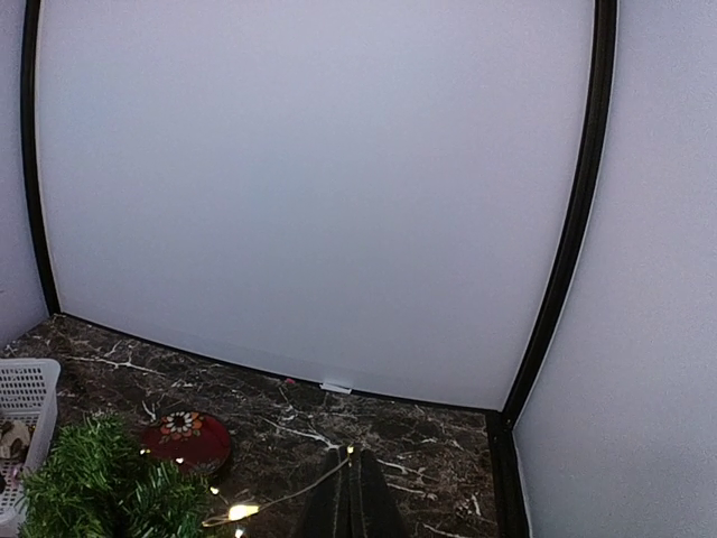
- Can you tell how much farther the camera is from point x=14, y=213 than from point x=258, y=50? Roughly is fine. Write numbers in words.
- Six inches
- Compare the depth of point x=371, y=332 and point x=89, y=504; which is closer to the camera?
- Point x=89, y=504
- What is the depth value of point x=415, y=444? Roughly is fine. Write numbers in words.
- Twenty-four inches
